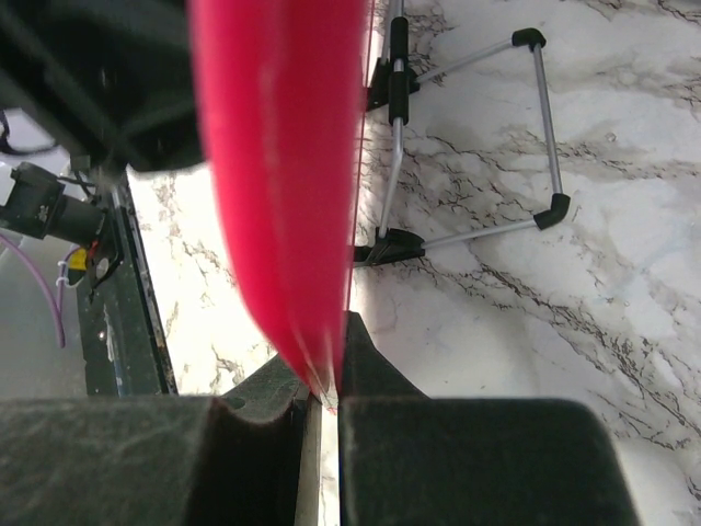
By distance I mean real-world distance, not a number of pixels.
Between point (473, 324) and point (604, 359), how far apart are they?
0.07 m

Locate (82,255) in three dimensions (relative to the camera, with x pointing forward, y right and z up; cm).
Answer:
(63.8, -40.5, 1.4)

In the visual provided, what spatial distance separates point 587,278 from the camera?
0.25m

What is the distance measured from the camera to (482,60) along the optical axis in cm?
33.5

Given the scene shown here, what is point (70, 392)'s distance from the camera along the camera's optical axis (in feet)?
1.80

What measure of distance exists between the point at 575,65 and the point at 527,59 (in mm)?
36

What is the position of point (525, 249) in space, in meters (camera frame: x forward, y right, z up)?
(0.272, 0.109, 0.010)

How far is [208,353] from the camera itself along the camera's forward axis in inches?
16.45

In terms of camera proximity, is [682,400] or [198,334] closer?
[682,400]

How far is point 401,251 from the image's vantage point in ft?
1.05

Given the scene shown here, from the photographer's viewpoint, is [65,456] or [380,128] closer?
[65,456]

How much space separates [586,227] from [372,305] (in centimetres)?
15.2

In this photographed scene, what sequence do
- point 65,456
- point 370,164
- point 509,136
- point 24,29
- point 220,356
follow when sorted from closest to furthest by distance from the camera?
point 65,456 < point 24,29 < point 509,136 < point 370,164 < point 220,356

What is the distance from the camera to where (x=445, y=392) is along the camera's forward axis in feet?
0.90

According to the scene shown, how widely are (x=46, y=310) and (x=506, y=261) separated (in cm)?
71.3

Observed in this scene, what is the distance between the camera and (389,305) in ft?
1.04

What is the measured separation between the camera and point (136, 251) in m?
0.58

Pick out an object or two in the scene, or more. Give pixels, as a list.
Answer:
- wire stand (471,143)
